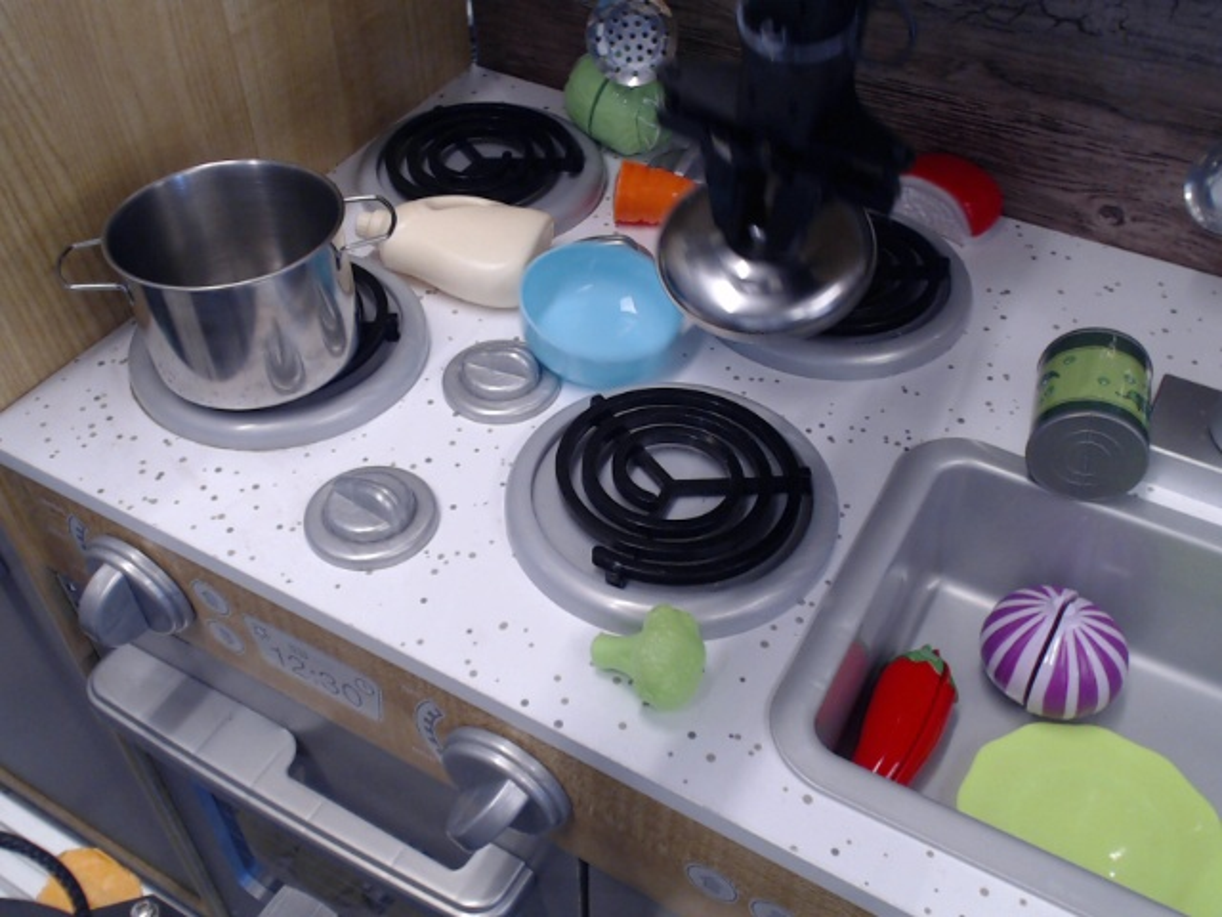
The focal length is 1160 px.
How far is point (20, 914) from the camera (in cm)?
25.8
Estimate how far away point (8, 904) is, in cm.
26.0
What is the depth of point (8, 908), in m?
0.259
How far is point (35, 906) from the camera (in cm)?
25.9
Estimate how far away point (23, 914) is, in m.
0.258
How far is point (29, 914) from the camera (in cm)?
25.8
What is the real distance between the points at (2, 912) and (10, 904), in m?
0.002
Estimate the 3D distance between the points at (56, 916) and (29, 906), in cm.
0.7
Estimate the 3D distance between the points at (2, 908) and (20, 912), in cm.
0.4
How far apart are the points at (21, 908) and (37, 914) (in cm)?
0.4
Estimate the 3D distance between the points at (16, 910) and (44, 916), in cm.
0.7
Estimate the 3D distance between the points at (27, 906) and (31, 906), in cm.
0.1
